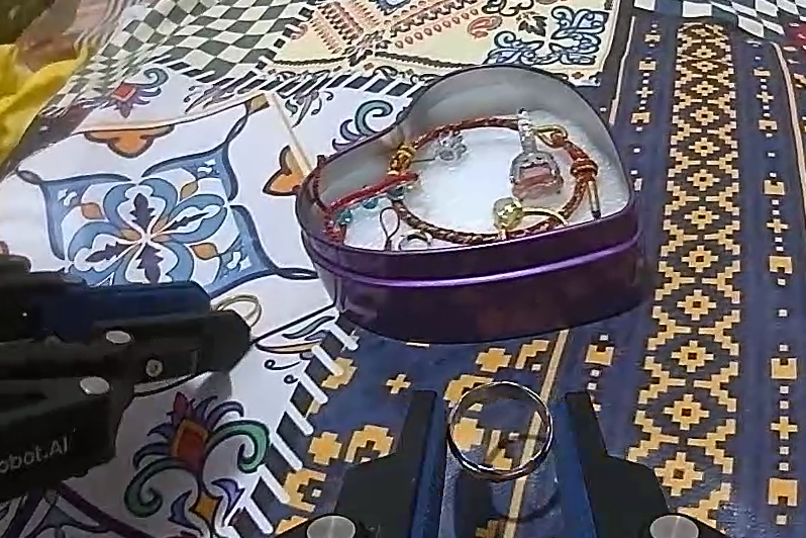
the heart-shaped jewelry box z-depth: 160mm
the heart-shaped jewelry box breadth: 92mm
